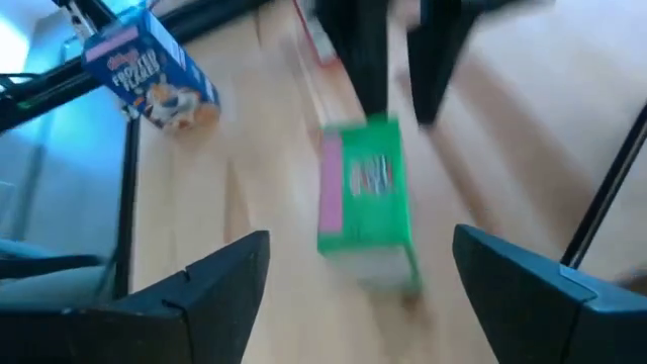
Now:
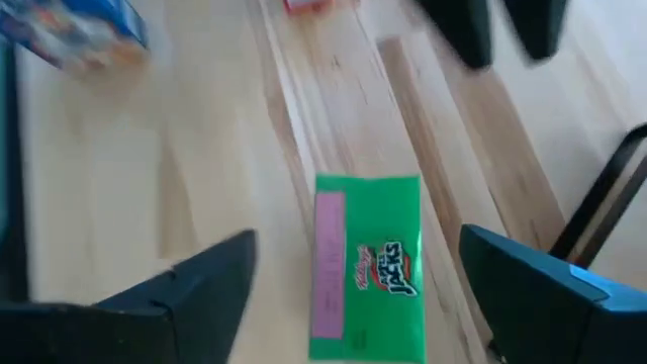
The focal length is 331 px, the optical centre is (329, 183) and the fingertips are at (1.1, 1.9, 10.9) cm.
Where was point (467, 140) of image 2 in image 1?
[485, 137]
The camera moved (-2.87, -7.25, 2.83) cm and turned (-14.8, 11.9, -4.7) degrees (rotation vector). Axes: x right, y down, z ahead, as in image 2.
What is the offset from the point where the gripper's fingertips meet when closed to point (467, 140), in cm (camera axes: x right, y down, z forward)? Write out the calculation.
Same point in image 1: (485, 137)
Lens distortion: small
With the camera's turn undone = (485, 137) rotated by (14.8, -11.9, 4.7) degrees = (421, 62)
Shift in y = 62 - 140 = -78 px
Pixels from centre = 62 - 183 = -121 px
Depth = (focal length * move down - pixels from centre * move ahead) / shift = (331 * (-7.25) - (-121) * 2.83) / (-78) = (-2399.75 - (-342.43)) / (-78) = -2057.32 / (-78) = 26.4 cm
Right of the camera = (x - centre x) * depth / focal length = (467 - 329) * 26.4 / 331 = 11.0 cm
Down from the camera = (y - centre y) * depth / focal length = (140 - 183) * 26.4 / 331 = -3.4 cm
Offset = (right, down, depth) - fingertips = (11.0, -3.4, 26.4) - (1.1, 1.9, 10.9) = (9.9, -5.3, 15.5) cm
Would closing now pinch that exact spot? no
